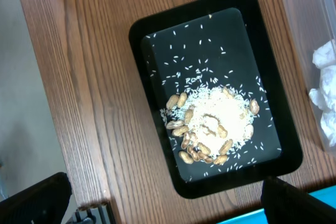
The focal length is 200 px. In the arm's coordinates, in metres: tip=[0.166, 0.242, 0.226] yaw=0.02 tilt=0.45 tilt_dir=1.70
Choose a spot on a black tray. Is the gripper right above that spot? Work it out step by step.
Black tray: pixel (148, 37)
Where the gripper would land: (173, 131)
Error right in the image ≈ -0.042 m
Error up in the image ≈ 0.151 m
Image right, in the arm's axes = (cos(yaw), sin(yaw)) = (cos(0.02), sin(0.02)) = (1.000, 0.020)
Image up, in the arm's axes = (-sin(yaw), cos(yaw)) = (-0.020, 1.000)
Move = error right × image right + error up × image up = -0.042 × (1.000, 0.020) + 0.151 × (-0.020, 1.000) = (-0.045, 0.150) m
Goal = tip + move = (0.166, 0.242) + (-0.045, 0.150) = (0.121, 0.392) m
Length of the move = √((-0.045)² + 0.150²) = 0.157 m
Lined up (within 0.02 m)? 0.157 ≥ 0.02, so no
